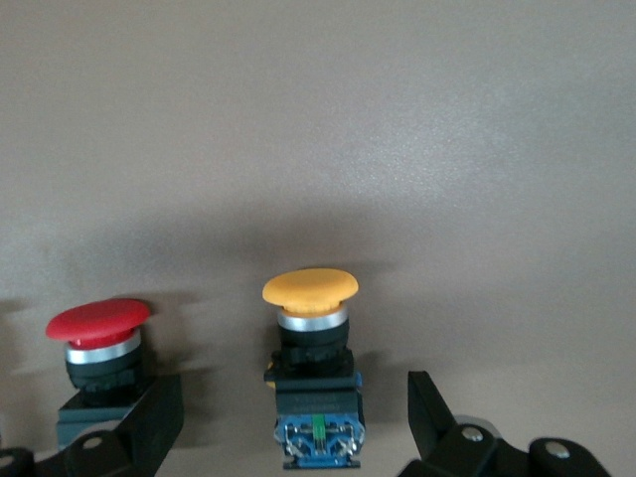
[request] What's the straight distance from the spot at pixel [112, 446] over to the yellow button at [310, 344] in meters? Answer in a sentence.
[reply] The actual distance between the spot at pixel [112, 446] and the yellow button at [310, 344] is close to 0.077 m.
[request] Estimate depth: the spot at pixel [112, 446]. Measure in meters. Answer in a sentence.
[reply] The camera sees the spot at pixel [112, 446] at a depth of 0.102 m.
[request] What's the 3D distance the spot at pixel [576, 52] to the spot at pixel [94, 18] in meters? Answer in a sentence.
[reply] The spot at pixel [94, 18] lies at a distance from the spot at pixel [576, 52] of about 0.214 m.
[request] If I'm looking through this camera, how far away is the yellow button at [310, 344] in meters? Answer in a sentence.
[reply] The image puts the yellow button at [310, 344] at a depth of 0.158 m.
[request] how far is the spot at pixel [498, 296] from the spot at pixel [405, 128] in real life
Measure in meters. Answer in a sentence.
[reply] The straight-line distance between the spot at pixel [405, 128] and the spot at pixel [498, 296] is 0.088 m.
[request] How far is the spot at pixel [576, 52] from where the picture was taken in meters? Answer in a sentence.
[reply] In this image, the depth of the spot at pixel [576, 52] is roughly 0.165 m.
